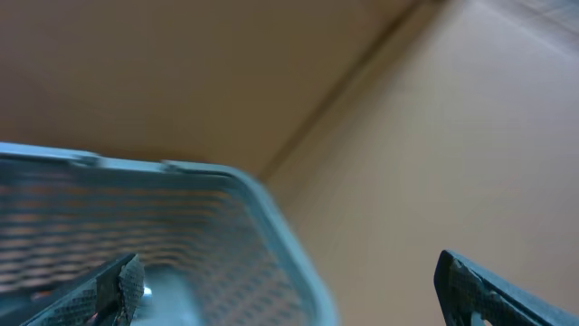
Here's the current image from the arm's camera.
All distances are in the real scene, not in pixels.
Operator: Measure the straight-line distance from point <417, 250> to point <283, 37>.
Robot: Somewhere around 47.5 cm.
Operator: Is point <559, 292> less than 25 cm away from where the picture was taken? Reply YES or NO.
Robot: NO.
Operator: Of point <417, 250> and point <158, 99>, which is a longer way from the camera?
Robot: Point <417, 250>.
